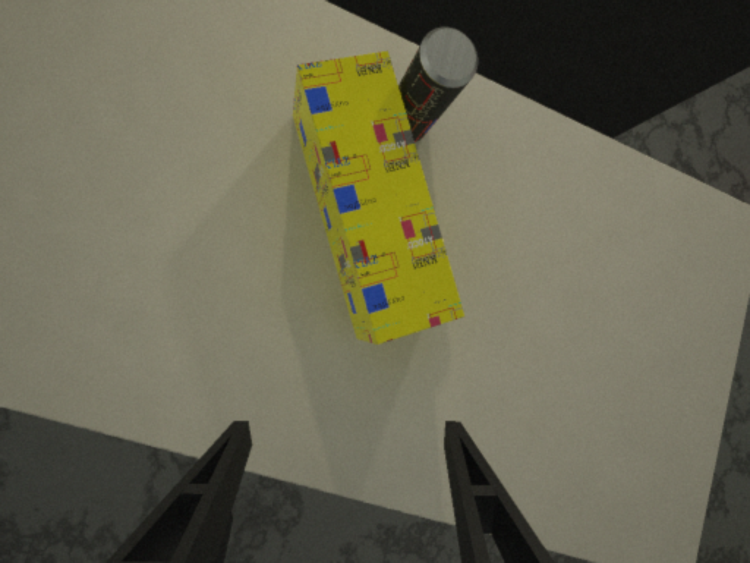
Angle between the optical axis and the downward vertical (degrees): 14
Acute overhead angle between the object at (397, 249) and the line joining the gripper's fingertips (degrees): 74
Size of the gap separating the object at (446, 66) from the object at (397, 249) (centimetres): 1.2
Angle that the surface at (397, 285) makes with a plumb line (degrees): 90
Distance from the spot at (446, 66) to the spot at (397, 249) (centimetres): 15.9
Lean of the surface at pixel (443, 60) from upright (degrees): 90
